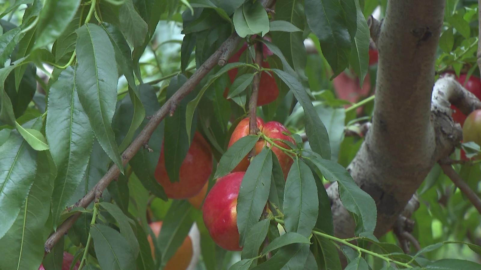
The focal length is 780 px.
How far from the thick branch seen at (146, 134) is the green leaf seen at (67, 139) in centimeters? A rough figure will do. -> approximately 11 cm
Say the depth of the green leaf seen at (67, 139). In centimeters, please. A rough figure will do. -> approximately 60 cm
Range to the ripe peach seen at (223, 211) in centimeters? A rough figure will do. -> approximately 70 cm
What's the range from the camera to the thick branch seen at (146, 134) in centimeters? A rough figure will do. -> approximately 70 cm
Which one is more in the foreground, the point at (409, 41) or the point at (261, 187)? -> the point at (261, 187)
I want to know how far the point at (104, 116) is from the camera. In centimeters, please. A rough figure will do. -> approximately 59 cm
